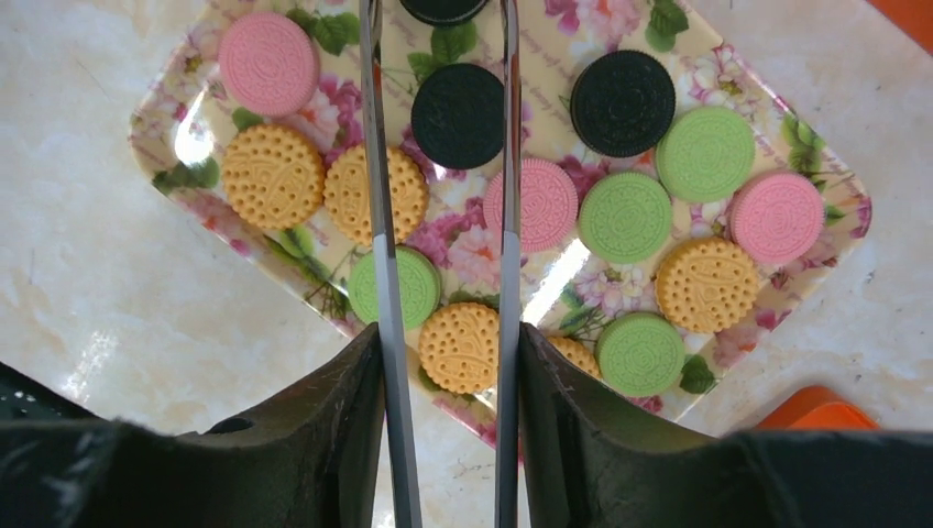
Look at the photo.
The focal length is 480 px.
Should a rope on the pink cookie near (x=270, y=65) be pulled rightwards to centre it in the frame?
yes

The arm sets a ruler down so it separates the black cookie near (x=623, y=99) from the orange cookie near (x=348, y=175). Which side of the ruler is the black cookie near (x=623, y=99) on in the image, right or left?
right

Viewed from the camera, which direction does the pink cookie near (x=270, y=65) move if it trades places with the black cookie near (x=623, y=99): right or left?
right

